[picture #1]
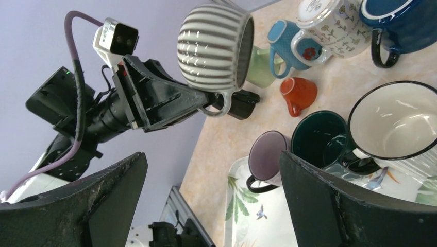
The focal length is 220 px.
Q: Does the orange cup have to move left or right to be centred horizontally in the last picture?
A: left
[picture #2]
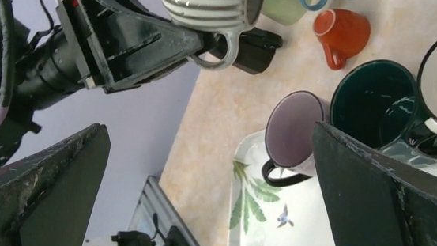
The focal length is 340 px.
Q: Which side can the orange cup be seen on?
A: right
